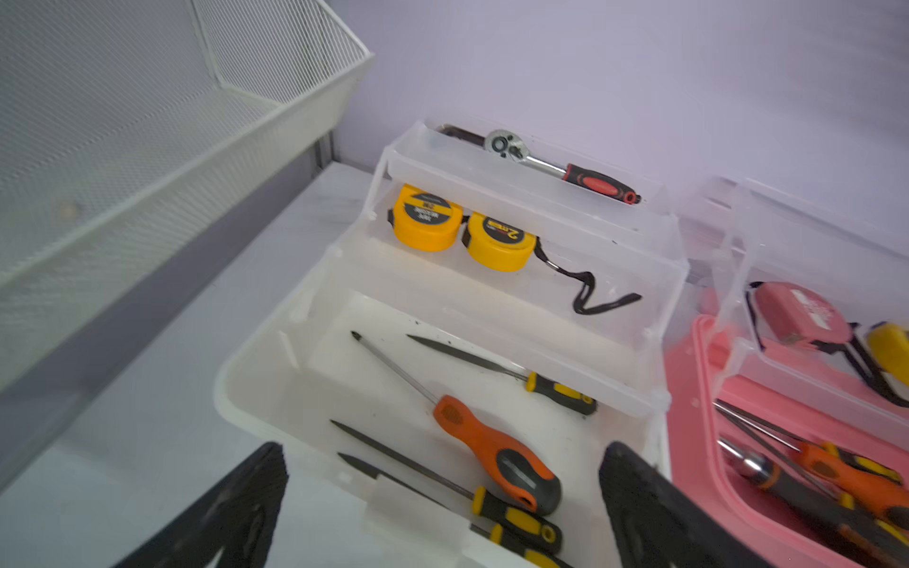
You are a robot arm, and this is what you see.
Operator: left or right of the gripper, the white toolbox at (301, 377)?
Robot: The white toolbox at (301, 377)? left.
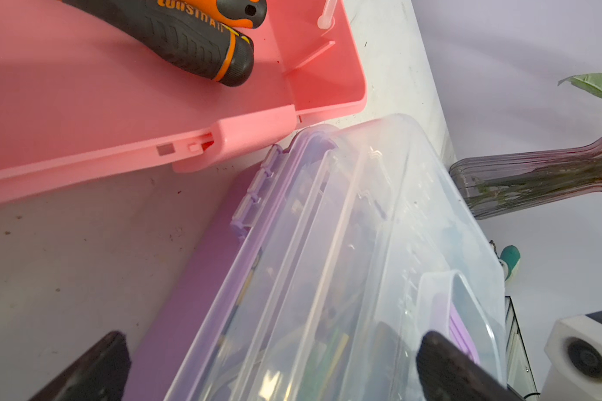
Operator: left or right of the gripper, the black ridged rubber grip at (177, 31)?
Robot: The black ridged rubber grip at (177, 31)? left.
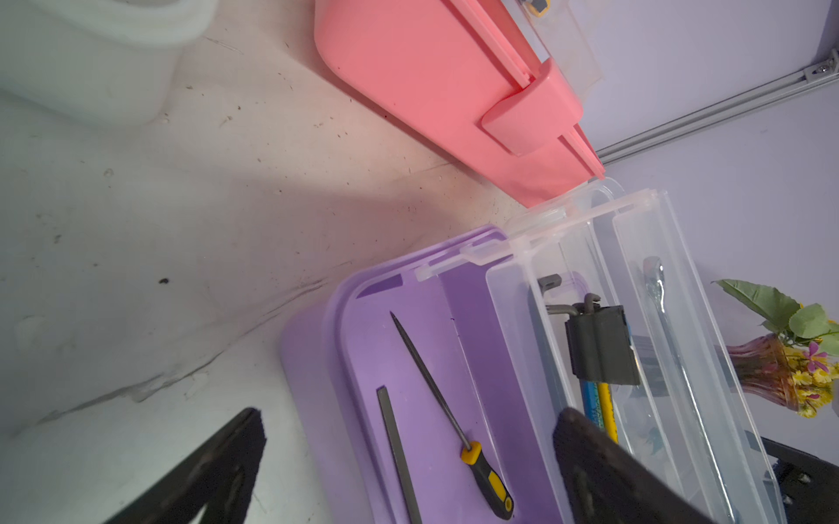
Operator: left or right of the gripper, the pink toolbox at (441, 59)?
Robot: The pink toolbox at (441, 59)? right.
